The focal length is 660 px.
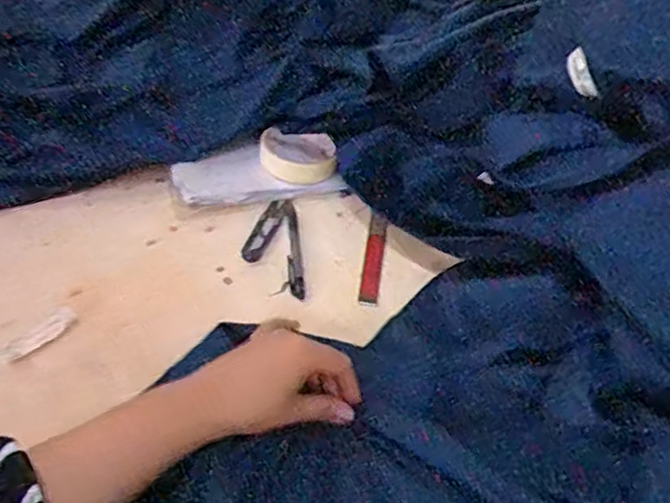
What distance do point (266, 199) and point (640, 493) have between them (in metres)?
0.427

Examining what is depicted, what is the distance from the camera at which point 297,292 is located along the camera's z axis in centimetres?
59.4

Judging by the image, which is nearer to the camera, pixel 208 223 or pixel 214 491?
pixel 214 491

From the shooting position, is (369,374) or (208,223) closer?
(369,374)

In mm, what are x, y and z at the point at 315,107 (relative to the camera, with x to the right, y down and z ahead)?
(-21, -160, 729)

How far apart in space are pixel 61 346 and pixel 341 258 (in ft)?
0.853

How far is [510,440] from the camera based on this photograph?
1.563 ft

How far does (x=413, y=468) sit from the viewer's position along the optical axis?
45.2 centimetres

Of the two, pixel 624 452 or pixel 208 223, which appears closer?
pixel 624 452

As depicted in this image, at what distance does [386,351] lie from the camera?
538 millimetres

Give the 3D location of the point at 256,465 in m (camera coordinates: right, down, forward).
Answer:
(-0.052, 0.141, 0.435)

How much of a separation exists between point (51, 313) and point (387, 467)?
1.027 feet

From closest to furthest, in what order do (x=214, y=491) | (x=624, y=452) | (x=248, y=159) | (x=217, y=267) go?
(x=214, y=491) < (x=624, y=452) < (x=217, y=267) < (x=248, y=159)

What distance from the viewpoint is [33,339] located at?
1.750 ft

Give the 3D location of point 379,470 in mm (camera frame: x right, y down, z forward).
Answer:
(30, 148, 446)

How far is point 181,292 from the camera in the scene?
0.590 metres

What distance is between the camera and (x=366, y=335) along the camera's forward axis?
567 millimetres

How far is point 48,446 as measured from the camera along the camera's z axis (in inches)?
16.00

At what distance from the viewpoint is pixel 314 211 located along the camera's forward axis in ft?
2.257

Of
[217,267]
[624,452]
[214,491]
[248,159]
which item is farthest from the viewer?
[248,159]

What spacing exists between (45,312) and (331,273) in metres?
0.253

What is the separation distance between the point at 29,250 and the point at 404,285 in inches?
13.99
